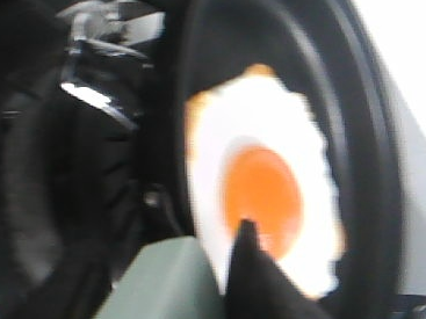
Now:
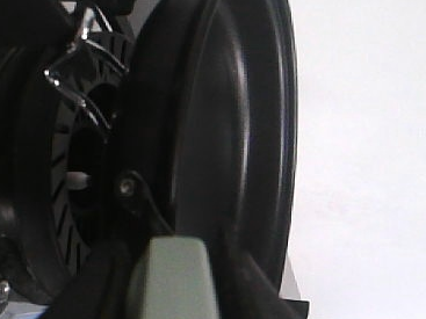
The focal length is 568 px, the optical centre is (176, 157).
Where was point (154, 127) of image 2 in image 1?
[166, 120]
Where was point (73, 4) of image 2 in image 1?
[137, 17]
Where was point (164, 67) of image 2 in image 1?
[176, 59]
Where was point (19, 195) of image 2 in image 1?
[81, 205]
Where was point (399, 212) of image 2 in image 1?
out of view
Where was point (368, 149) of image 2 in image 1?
out of view
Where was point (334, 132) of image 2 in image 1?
out of view
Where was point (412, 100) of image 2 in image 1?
out of view
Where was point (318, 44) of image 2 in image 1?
out of view
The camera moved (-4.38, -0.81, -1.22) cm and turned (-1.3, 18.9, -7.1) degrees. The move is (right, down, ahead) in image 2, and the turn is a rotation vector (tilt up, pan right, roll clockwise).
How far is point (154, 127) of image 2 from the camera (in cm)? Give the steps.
Match in image 1: (166, 120)
Lens distortion: small
Without the rotation = (166, 120) rotated by (1.3, -18.9, 7.1) degrees = (-23, 91)
Shift in x = -23 − 154 = -177 px
Pixels from centre = -23 − 176 = -199 px
Depth = (focal length × move right − pixels from centre × move ahead) ÷ shift = (568 × (-4.38) − (-199) × (-1.22)) ÷ (-177) = (-2487.84 − 242.78) ÷ (-177) = -2730.62 ÷ (-177) = 15.4 cm
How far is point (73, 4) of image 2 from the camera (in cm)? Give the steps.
Match in image 1: (137, 17)
Lens distortion: small
Without the rotation = (137, 17) rotated by (1.3, -18.9, 7.1) degrees = (-43, -25)
Shift in x = -43 − 73 = -116 px
Pixels from centre = -43 − 176 = -219 px
Depth = (focal length × move right − pixels from centre × move ahead) ÷ shift = (568 × (-4.38) − (-219) × (-1.22)) ÷ (-116) = (-2487.84 − 267.18) ÷ (-116) = -2755.02 ÷ (-116) = 23.8 cm
